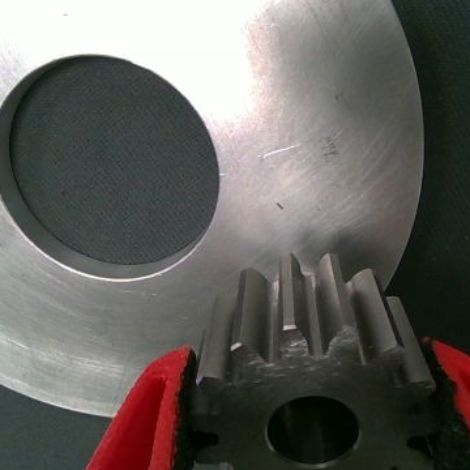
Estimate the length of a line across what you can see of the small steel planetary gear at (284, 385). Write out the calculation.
Actual size ≈ 3.6 cm
Endpoints: (197, 385), (434, 385)
Apparent size = 434 − 197 = 237 px
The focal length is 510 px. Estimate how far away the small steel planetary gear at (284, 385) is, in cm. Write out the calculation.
Depth = focal length × actual size ÷ apparent size = 510 × 3.6 ÷ 237 = 7.7 cm
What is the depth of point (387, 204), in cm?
10.3
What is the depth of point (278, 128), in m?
0.10
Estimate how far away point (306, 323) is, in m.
0.08
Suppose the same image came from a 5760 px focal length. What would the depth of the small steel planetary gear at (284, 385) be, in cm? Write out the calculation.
Depth = focal length × actual size ÷ apparent size = 5760 × 3.6 ÷ 237 = 87.5 cm
